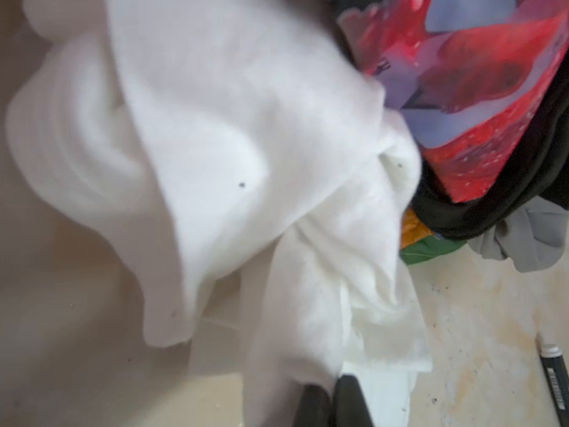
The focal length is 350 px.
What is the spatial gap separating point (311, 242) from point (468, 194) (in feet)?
0.32

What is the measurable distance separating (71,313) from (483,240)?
0.701 feet

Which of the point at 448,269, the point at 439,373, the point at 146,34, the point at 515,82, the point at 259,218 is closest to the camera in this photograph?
the point at 146,34

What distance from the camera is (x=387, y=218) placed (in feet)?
0.29

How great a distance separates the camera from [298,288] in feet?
0.30

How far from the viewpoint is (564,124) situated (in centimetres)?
14.5

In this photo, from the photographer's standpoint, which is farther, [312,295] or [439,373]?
[439,373]

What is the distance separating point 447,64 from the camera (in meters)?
0.10

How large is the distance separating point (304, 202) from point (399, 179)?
0.04 meters

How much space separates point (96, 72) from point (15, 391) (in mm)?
104

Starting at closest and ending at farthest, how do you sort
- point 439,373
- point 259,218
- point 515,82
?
point 259,218, point 515,82, point 439,373

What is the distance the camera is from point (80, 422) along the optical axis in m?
0.13

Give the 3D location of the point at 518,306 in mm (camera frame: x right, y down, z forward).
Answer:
(198, 74, 279)

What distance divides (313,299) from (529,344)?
0.922 ft

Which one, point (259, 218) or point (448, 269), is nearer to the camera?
point (259, 218)

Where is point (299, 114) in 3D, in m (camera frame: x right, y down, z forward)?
(0.003, -0.019, 0.072)

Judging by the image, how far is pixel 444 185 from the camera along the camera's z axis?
152 mm

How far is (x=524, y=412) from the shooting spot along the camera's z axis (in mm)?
248

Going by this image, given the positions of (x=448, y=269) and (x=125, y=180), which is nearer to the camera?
(x=125, y=180)

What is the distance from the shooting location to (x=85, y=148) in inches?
2.92

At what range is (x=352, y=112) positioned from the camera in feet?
0.25

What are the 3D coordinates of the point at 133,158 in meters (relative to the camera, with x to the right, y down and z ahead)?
(-0.029, -0.010, 0.074)

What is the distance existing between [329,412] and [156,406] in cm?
8.6
